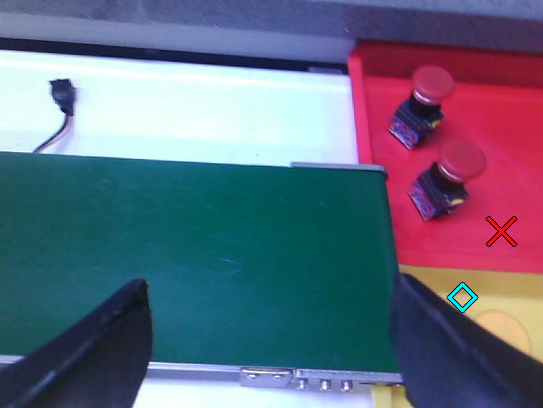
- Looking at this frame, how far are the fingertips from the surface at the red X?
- Looks like 0.351 m.
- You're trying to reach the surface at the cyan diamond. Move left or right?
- That's right.
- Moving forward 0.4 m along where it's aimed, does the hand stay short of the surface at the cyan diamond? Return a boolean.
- false
